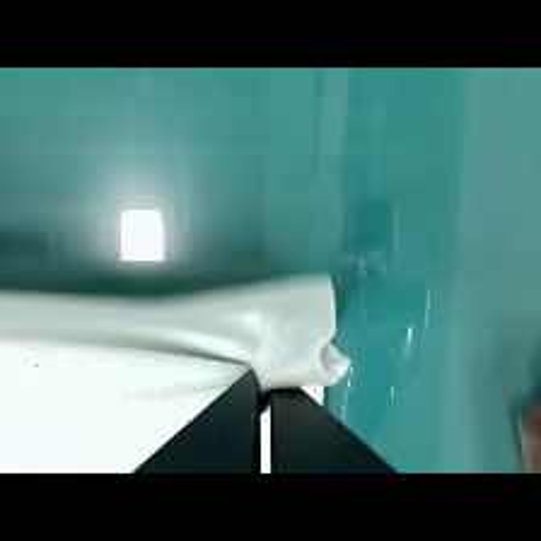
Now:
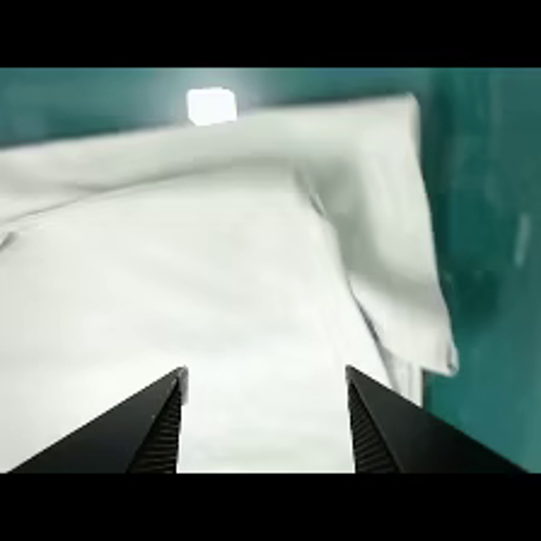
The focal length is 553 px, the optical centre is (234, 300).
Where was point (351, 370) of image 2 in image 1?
on the gripper
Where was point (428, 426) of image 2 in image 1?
on the gripper
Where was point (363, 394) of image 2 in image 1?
on the gripper
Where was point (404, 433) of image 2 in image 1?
on the gripper
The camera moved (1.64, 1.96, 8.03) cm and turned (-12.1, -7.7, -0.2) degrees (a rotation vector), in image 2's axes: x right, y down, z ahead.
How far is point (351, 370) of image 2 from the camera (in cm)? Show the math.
Same point in image 1: it moves with the camera, so can't triangulate
Estimated depth ≈ 16.2 cm
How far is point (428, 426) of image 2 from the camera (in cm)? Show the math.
Same point in image 1: it moves with the camera, so can't triangulate
Estimated depth ≈ 12.2 cm
